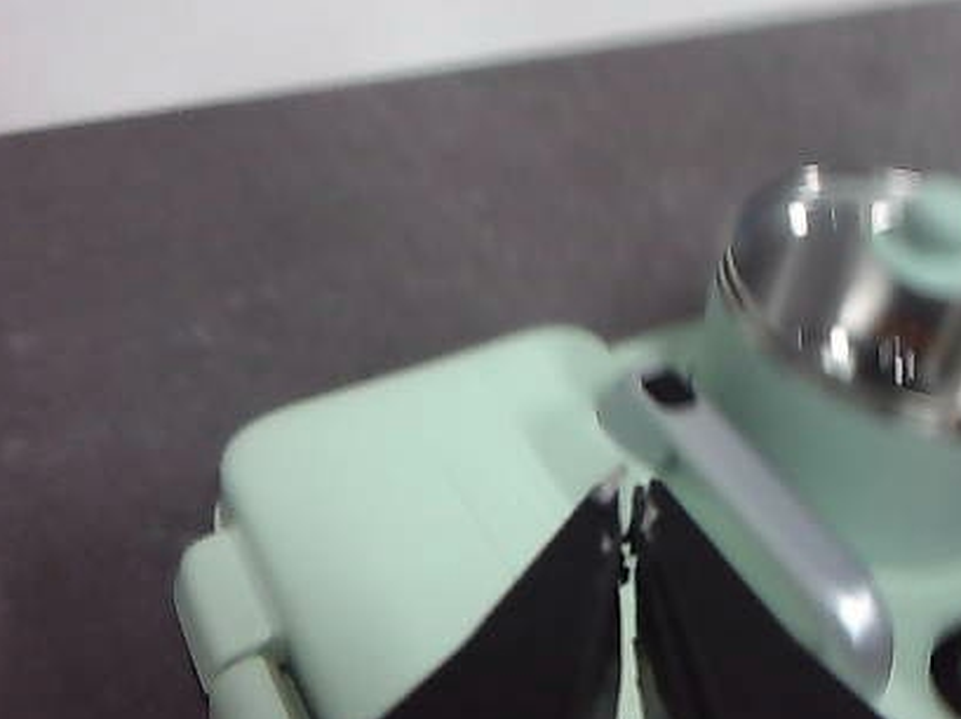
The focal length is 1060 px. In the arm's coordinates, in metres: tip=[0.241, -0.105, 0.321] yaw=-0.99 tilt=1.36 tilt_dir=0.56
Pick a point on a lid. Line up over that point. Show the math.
Lid: pixel (842, 297)
Going straight down, the gripper lands: below the image
Error right in the image ≈ 0.114 m
Error up in the image ≈ 0.313 m
Image right, in the arm's axes = (cos(yaw), sin(yaw)) = (cos(-0.99), sin(-0.99)) = (0.549, -0.836)
Image up, in the arm's axes = (-sin(yaw), cos(yaw)) = (0.836, 0.549)
Move = error right · image right + error up · image up = 0.114 · (0.549, -0.836) + 0.313 · (0.836, 0.549) = (0.324, 0.077) m
Target = tip + move = (0.241, -0.105) + (0.324, 0.077) = (0.565, -0.028) m
Length of the move = √(0.324² + 0.077²) = 0.333 m
Lined up before moving (within 0.02 m)? 0.333 ≥ 0.02, so no
